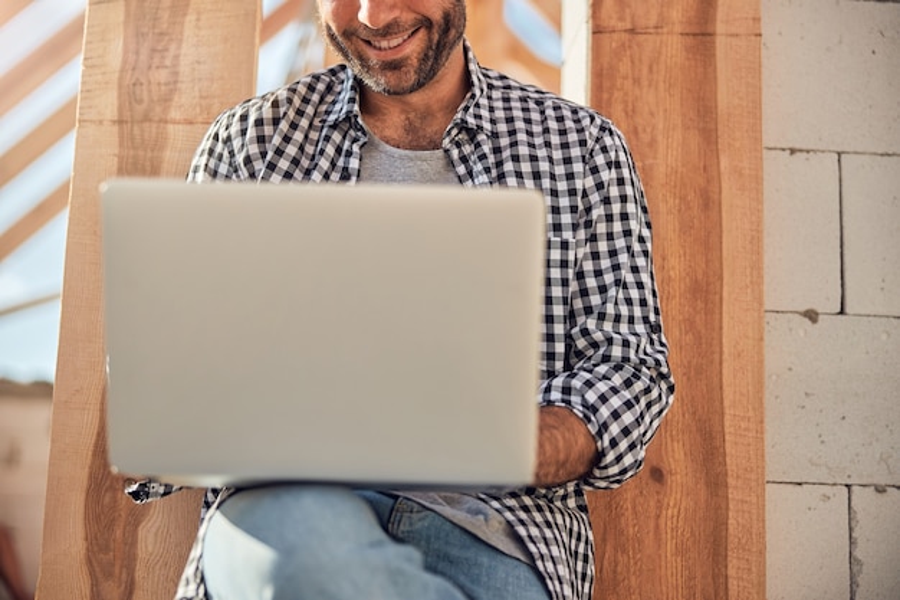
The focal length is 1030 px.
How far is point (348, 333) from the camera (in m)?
0.82
